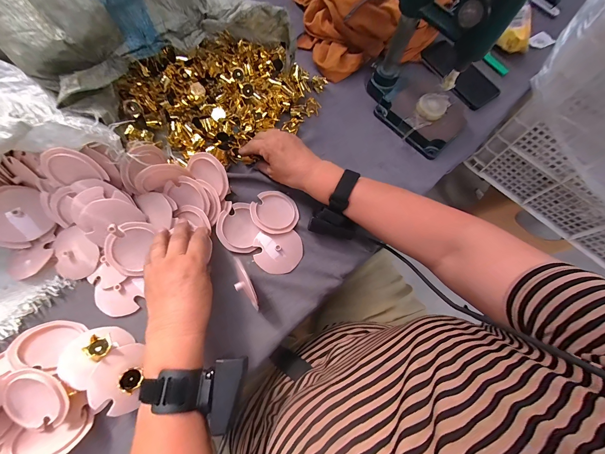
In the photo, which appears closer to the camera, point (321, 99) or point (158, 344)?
point (158, 344)

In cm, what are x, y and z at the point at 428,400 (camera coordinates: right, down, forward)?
(10.8, 14.9, 22.2)

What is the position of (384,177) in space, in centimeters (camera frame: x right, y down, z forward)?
(14.0, -8.6, 44.5)

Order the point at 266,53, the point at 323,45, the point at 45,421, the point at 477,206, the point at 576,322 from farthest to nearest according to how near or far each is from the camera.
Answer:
the point at 477,206, the point at 323,45, the point at 266,53, the point at 45,421, the point at 576,322

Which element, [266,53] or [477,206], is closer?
[266,53]

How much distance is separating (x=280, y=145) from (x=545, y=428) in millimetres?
373

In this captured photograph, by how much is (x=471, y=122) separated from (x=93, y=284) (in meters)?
0.68

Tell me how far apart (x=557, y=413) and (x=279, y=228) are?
328mm

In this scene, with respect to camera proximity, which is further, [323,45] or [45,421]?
[323,45]

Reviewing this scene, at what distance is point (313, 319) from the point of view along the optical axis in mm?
511

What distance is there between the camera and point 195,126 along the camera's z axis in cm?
42.0

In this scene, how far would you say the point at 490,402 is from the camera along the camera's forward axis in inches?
7.91

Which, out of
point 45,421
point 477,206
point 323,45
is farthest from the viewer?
point 477,206

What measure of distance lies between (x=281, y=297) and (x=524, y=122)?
23.91 inches

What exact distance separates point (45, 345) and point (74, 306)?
58 millimetres

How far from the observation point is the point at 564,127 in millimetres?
483

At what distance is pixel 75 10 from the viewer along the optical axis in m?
0.31

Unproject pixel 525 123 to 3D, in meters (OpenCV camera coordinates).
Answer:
(0.462, -0.215, 0.537)

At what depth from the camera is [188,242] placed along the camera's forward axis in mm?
331

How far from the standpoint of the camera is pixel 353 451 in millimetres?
207

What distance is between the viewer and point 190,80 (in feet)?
1.45

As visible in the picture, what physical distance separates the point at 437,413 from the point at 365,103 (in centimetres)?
48.2

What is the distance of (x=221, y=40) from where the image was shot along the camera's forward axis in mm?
456
